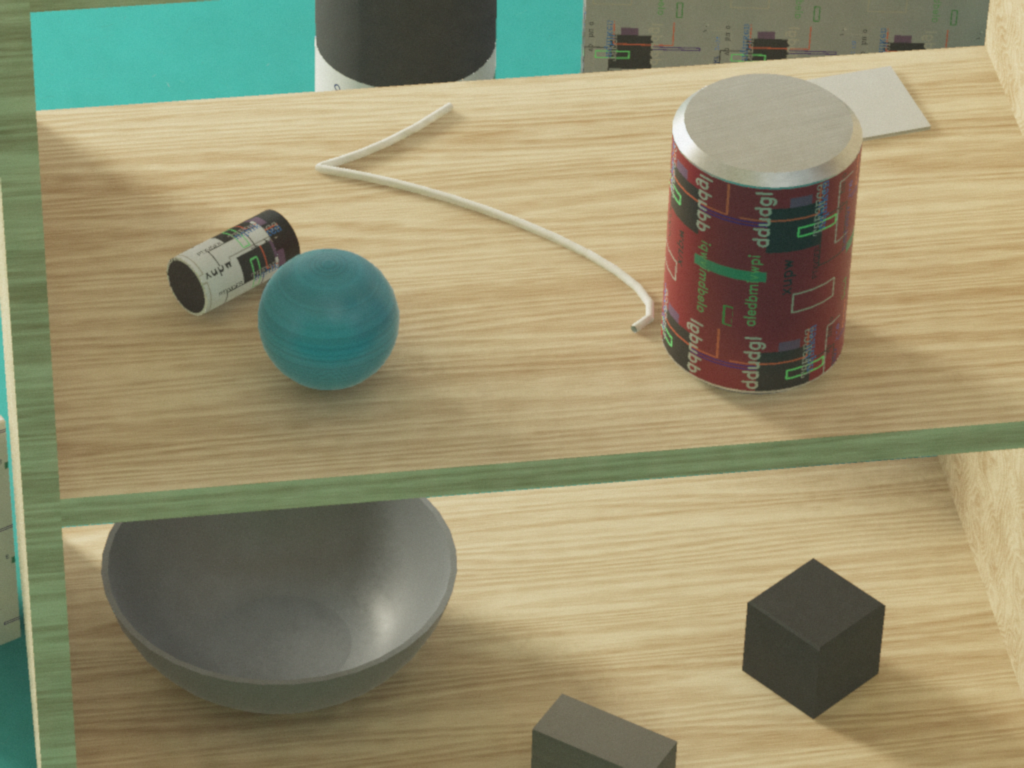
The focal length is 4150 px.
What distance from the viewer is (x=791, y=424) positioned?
5.386 feet

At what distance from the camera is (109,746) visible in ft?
6.018

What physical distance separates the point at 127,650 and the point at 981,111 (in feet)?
1.492

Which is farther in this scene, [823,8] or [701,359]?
[823,8]

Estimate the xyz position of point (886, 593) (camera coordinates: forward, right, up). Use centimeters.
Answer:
(192.4, 17.4, -9.7)

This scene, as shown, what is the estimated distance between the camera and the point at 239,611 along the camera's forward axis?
74.74 inches

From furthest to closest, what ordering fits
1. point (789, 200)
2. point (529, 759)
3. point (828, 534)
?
1. point (828, 534)
2. point (529, 759)
3. point (789, 200)

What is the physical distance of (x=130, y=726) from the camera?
6.051 ft

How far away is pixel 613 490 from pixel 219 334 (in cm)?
34.9

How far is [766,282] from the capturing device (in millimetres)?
1614

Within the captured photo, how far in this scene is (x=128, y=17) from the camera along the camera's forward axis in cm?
229.8

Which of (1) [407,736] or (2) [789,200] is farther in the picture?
(1) [407,736]

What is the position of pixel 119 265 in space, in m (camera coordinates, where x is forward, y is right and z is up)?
(1.711, -0.162, 0.049)

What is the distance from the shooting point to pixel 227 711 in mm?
1853

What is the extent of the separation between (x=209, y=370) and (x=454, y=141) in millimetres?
185

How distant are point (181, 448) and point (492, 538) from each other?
350 millimetres

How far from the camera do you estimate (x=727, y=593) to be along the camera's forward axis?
6.303 feet
